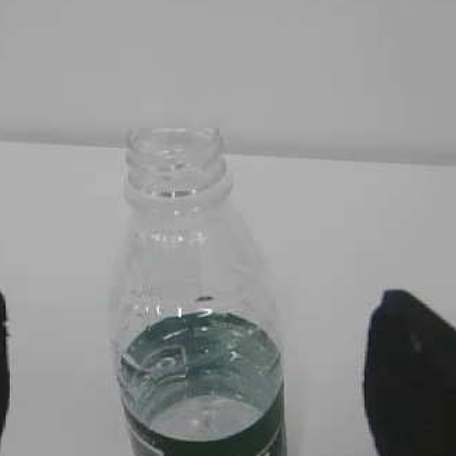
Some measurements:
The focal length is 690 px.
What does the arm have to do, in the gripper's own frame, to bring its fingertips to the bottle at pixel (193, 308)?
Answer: Right: 0.5 cm, down: 5.5 cm and forward: 7.8 cm.
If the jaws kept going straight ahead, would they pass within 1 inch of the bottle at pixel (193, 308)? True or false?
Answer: False.
